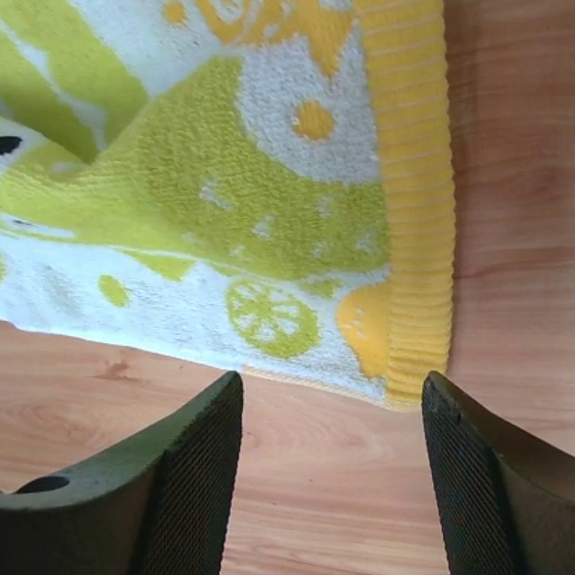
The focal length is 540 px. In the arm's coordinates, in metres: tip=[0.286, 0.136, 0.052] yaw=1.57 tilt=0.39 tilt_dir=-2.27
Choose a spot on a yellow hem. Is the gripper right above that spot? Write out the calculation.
Yellow hem: at (400, 11)
Spot straight below the gripper: (361, 324)
Gap right in the picture: about 0.010 m
Gap up in the picture: about 0.090 m
Picture right, in the arm's axes = (cos(yaw), sin(yaw)) = (cos(1.57), sin(1.57)) = (0.001, 1.000)
Picture up, in the arm's axes = (-sin(yaw), cos(yaw)) = (-1.000, 0.001)
Move = gap right * picture right + gap up * picture up = 0.010 * (0.001, 1.000) + 0.090 * (-1.000, 0.001) = (-0.090, 0.010) m
New position = tip + move = (0.286, 0.136) + (-0.090, 0.010) = (0.196, 0.146) m
Distance to move = sqrt((-0.090)^2 + 0.010^2) = 0.091 m
Lined up (within 0.02 m)? 0.091 >= 0.02, so no
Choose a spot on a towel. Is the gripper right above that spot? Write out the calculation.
Towel: at (196, 171)
Spot straight below the gripper: (361, 324)
Gap right in the picture: about -0.033 m
Gap up in the picture: about 0.057 m
Picture right, in the arm's axes = (cos(yaw), sin(yaw)) = (cos(1.57), sin(1.57)) = (0.001, 1.000)
Picture up, in the arm's axes = (-sin(yaw), cos(yaw)) = (-1.000, 0.001)
Move = gap right * picture right + gap up * picture up = -0.033 * (0.001, 1.000) + 0.057 * (-1.000, 0.001) = (-0.057, -0.033) m
New position = tip + move = (0.286, 0.136) + (-0.057, -0.033) = (0.229, 0.103) m
Distance to move = sqrt((-0.057)^2 + (-0.033)^2) = 0.066 m
Lined up (within 0.02 m)? 0.066 >= 0.02, so no
